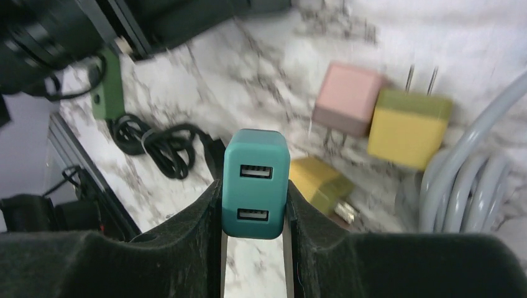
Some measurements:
Do you know how wide the pink charger seen at (345,105) is, in mm?

39 millimeters.

Let me know the depth of the yellow charger seen at (411,114). (in mm)

161 millimeters.

How far away from the viewer does the pink charger seen at (345,105) sit, in mm?

184 millimeters.

